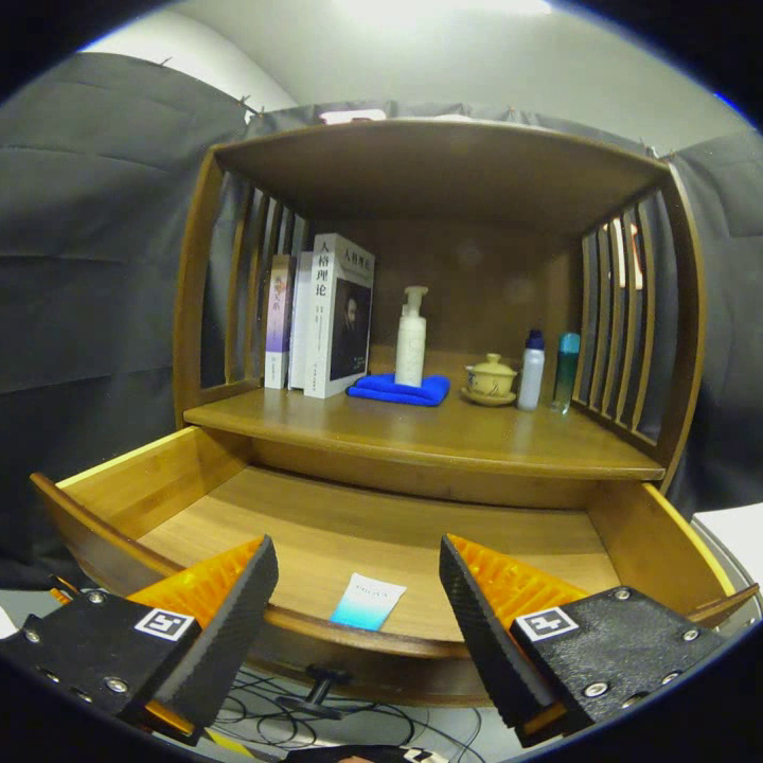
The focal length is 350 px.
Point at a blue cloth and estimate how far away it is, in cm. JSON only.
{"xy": [374, 388], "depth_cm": 51.0}
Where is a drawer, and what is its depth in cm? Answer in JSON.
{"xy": [185, 496], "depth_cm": 34.4}
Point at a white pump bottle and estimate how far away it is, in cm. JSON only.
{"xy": [412, 324], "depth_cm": 52.9}
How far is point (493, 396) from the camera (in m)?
0.49
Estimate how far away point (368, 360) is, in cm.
66.3
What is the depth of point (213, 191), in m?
0.32
